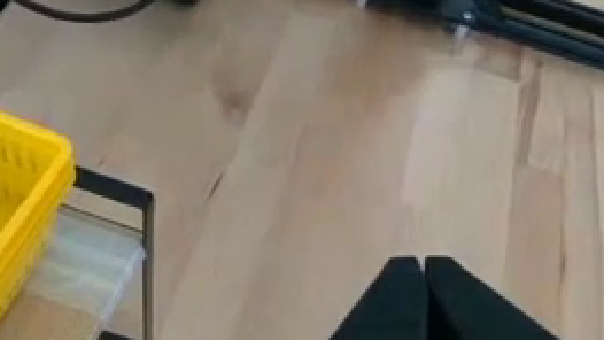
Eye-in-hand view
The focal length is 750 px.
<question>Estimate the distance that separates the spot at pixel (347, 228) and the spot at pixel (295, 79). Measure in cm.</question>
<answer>About 16.5 cm</answer>
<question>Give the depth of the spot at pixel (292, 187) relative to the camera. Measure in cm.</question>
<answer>About 59.8 cm</answer>
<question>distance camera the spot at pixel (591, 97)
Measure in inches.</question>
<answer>About 28.8 in</answer>
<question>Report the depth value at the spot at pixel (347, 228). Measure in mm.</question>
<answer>About 581 mm</answer>
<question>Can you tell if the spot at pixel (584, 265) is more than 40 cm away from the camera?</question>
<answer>Yes</answer>
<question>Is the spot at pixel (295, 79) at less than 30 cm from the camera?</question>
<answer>No</answer>
